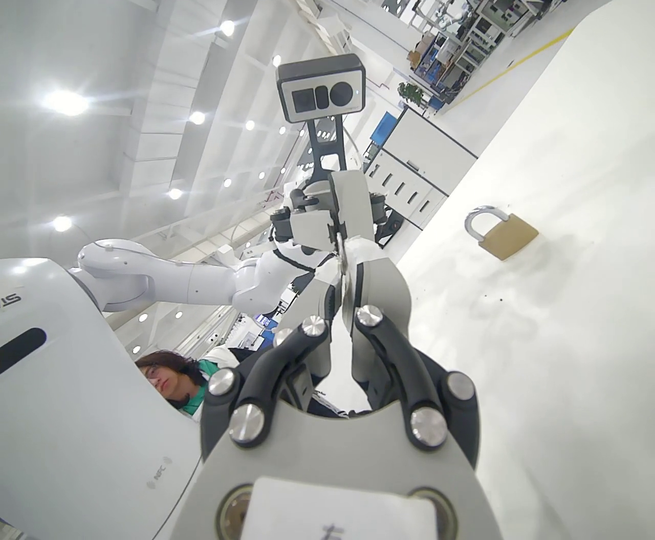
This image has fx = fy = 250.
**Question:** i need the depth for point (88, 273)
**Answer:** 0.43 m.

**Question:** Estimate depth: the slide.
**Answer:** I don't see any slide in this image.

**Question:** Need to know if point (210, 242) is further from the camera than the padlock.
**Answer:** Yes.

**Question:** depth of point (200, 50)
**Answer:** 3.08 m.

